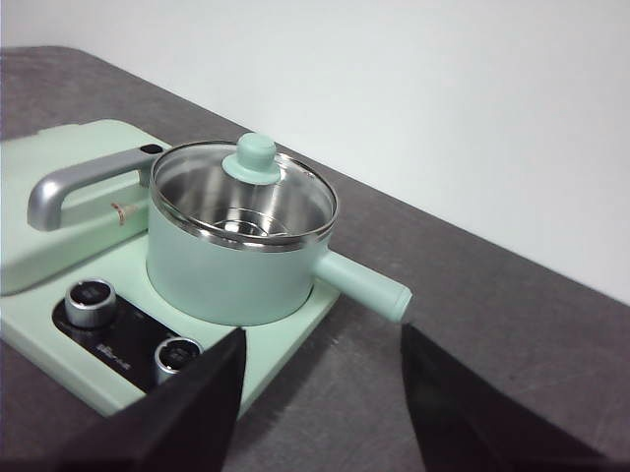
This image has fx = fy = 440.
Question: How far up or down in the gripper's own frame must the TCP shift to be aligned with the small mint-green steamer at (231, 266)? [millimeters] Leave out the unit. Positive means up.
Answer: -68

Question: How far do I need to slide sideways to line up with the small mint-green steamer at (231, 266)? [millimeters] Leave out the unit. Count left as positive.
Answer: 68

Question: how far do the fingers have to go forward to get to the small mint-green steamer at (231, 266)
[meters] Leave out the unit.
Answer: 0.192

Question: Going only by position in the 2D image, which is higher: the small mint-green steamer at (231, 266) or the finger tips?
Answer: the small mint-green steamer at (231, 266)

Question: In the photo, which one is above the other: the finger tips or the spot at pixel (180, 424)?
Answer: the finger tips

